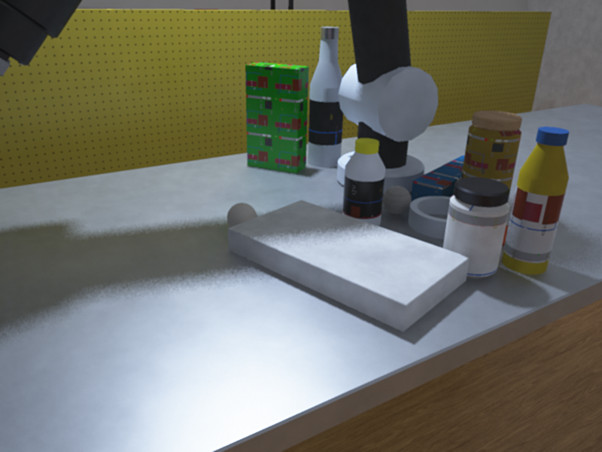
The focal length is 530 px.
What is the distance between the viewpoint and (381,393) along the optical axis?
0.43 metres

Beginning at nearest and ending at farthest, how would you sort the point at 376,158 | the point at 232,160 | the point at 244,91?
the point at 376,158
the point at 232,160
the point at 244,91

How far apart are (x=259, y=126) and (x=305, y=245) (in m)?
0.37

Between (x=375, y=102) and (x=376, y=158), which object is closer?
(x=376, y=158)

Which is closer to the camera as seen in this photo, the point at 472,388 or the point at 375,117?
the point at 375,117

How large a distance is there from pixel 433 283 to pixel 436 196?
264mm

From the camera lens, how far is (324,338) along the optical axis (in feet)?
1.55

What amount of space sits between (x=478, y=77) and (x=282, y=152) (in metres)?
0.90

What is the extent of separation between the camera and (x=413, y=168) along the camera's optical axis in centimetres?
82.4

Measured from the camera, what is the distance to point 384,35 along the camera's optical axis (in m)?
0.73

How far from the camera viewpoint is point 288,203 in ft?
2.52

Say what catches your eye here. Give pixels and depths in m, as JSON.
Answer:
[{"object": "bottle", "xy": [326, 105], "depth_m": 0.887}, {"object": "jar", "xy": [492, 146], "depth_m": 0.685}, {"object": "ball", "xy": [240, 214], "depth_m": 0.651}]

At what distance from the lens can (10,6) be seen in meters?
0.55

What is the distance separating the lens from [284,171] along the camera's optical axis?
2.967 ft

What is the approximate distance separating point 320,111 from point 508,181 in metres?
0.34

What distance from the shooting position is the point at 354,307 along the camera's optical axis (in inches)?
20.27

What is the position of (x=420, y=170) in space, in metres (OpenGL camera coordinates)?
(0.186, 0.086, -0.821)

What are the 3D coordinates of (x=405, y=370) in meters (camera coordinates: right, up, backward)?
(0.087, -0.120, -0.439)
